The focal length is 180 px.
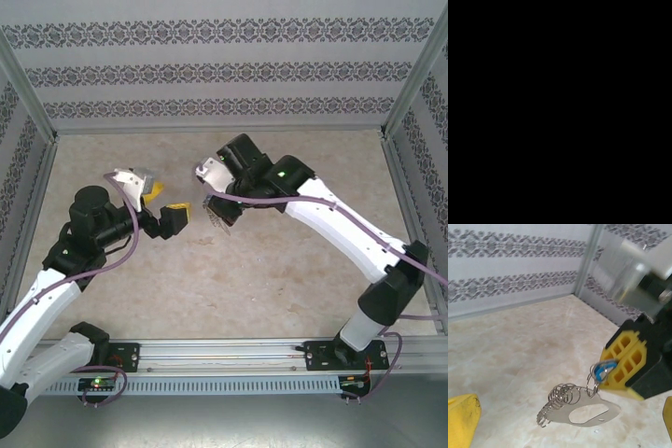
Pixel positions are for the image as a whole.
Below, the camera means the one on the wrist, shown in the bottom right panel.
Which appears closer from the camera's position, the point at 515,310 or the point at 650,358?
the point at 650,358

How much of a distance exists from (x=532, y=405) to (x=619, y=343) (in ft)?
1.029

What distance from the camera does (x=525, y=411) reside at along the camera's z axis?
0.400 m

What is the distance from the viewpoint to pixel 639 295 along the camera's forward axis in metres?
0.096

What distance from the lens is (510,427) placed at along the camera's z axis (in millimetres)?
367

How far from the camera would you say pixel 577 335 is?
2.159 ft

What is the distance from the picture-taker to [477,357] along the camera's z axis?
0.480 meters

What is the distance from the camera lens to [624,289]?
97 mm

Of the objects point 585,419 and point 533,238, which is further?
point 533,238

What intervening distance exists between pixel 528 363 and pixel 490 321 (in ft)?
0.675

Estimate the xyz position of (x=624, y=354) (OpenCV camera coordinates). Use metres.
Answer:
(0.056, 0.016, 0.156)

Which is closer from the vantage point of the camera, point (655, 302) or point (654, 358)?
point (655, 302)

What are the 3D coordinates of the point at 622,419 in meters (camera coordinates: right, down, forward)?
(0.154, 0.205, 0.438)

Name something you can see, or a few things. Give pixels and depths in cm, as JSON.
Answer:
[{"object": "tiny blue-headed silver key", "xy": [604, 368], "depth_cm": 15.9}]

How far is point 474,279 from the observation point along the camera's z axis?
0.576 metres

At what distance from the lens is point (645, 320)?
5.95 inches

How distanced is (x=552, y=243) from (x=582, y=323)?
321 mm

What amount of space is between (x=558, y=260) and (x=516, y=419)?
62.8 centimetres
